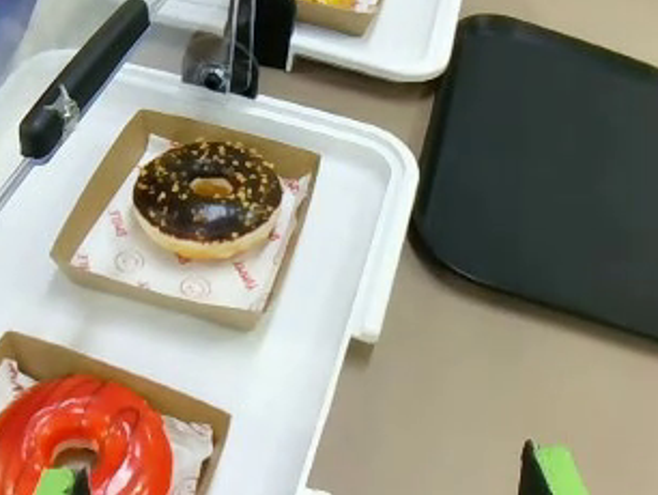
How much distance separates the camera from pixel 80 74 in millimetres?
271

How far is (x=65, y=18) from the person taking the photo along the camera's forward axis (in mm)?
327

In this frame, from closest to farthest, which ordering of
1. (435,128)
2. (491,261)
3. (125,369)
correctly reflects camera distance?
1. (125,369)
2. (491,261)
3. (435,128)

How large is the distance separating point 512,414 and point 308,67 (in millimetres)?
335

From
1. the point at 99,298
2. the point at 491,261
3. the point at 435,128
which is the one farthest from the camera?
the point at 435,128

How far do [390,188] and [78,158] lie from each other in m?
0.216

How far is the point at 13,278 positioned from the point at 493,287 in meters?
0.304

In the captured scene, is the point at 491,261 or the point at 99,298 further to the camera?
the point at 491,261

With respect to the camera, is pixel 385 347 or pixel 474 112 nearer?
pixel 385 347

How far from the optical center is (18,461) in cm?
33.3

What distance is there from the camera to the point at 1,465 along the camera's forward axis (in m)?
0.332

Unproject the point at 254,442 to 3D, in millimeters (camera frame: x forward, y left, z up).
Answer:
(403, 38, -103)

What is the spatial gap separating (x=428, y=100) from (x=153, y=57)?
226 millimetres

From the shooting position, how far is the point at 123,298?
451 mm

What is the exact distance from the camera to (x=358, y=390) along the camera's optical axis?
440 millimetres

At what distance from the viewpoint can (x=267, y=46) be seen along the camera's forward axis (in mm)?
598

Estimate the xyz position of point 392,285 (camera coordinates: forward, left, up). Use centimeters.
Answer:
(49.6, -4.1, -2.4)

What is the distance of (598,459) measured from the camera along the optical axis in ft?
1.423

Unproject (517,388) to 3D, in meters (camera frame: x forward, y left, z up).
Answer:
(0.458, -0.115, -0.085)

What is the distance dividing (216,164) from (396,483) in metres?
0.229

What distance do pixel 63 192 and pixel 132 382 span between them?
17.2 centimetres

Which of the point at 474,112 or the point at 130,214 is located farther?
the point at 474,112

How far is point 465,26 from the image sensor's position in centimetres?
71.3
